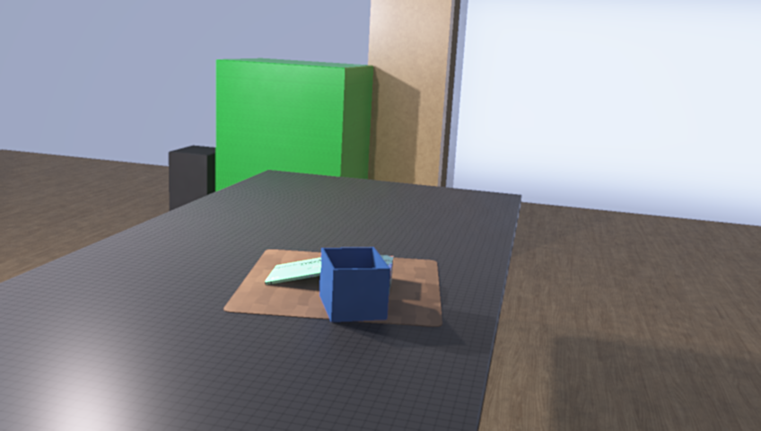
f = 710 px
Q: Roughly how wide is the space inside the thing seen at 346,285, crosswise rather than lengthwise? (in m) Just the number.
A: 0.075
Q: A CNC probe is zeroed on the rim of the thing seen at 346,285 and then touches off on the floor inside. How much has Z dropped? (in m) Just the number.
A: 0.073
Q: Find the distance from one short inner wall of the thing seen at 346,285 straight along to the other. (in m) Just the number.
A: 0.097
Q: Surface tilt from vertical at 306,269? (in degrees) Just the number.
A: 76
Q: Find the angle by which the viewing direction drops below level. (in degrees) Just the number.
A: 14
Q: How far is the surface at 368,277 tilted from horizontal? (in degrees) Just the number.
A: 90
